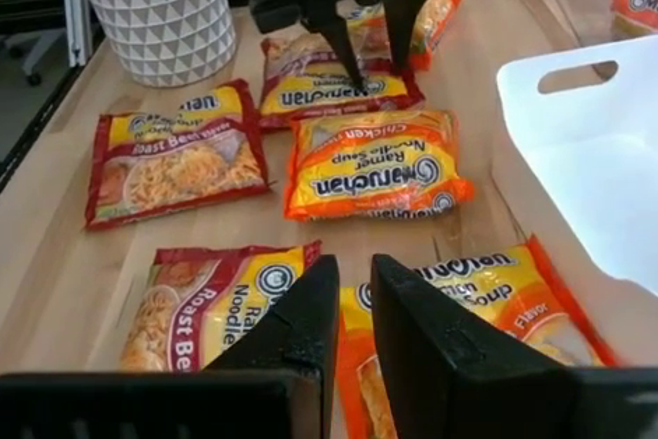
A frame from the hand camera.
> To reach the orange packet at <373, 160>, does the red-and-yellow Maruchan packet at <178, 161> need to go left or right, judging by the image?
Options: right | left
right
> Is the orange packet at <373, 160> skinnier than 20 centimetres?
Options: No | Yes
Yes
